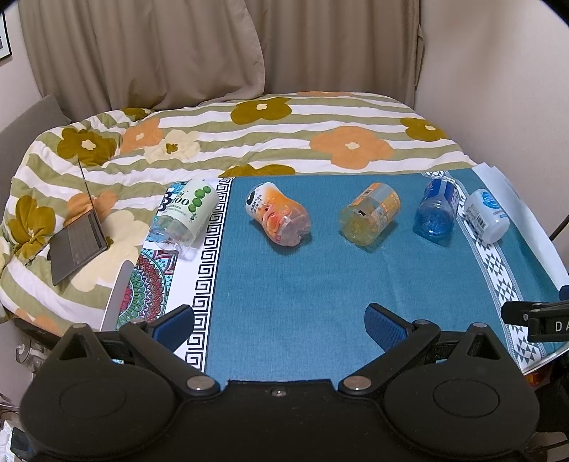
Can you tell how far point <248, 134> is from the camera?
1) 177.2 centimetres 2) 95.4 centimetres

2)

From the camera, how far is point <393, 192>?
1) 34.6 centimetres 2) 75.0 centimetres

1)

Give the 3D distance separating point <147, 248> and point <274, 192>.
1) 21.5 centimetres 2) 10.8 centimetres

1)

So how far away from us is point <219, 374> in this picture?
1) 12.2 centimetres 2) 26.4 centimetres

2)

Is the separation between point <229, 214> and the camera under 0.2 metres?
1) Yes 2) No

2)

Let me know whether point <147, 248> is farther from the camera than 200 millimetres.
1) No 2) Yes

2)

